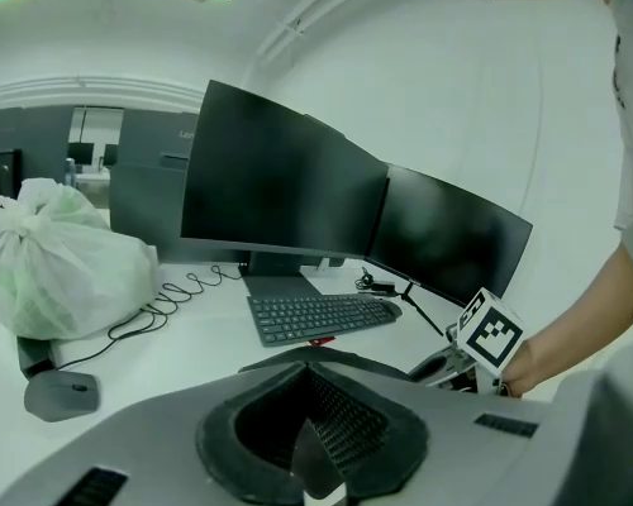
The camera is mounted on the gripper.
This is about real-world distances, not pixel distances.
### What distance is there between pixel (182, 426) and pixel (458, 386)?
29 centimeters

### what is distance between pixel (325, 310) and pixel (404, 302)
41 centimeters

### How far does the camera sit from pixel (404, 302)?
70 centimeters

